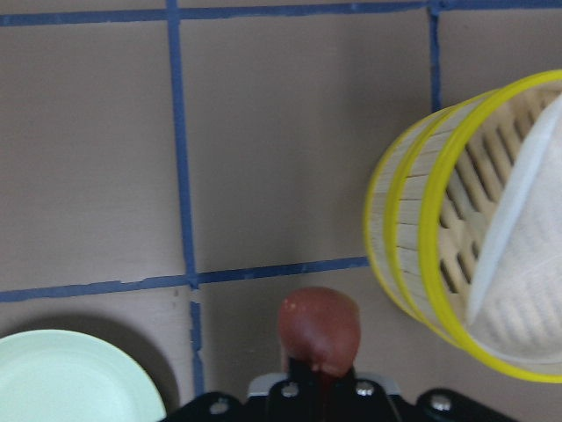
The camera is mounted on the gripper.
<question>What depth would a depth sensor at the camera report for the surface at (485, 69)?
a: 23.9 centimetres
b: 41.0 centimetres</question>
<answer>b: 41.0 centimetres</answer>
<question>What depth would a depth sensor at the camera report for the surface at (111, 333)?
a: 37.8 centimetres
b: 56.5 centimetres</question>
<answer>a: 37.8 centimetres</answer>
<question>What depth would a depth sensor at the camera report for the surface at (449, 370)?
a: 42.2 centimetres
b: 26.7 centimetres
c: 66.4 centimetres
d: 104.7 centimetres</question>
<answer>a: 42.2 centimetres</answer>
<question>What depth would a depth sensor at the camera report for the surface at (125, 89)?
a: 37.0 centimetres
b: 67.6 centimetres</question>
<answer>a: 37.0 centimetres</answer>
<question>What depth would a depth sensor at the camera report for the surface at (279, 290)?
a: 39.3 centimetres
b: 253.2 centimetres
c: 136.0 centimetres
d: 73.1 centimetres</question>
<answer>a: 39.3 centimetres</answer>
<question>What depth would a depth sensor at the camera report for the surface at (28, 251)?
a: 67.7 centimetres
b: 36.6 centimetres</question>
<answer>b: 36.6 centimetres</answer>
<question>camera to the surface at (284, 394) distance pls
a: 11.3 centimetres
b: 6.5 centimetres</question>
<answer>a: 11.3 centimetres</answer>
